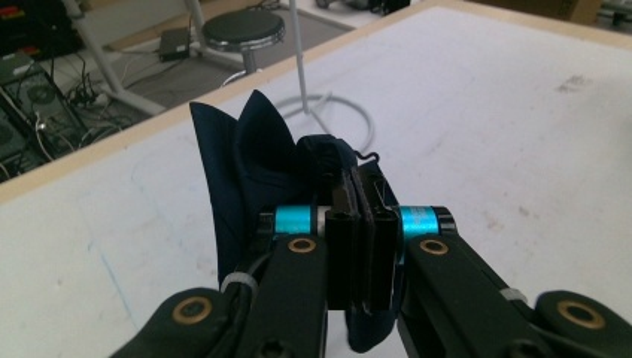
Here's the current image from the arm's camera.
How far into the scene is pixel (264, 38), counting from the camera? Pixel (264, 38) sits about 1121 mm away.
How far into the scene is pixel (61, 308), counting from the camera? Pixel (61, 308) sits about 235 mm away.
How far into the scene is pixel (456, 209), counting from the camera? Pixel (456, 209) sits about 275 mm away.
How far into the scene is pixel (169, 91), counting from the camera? Pixel (169, 91) sits about 1746 mm away.
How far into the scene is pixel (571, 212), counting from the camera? Pixel (571, 212) sits about 265 mm away.
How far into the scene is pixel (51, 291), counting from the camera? Pixel (51, 291) sits about 245 mm away.
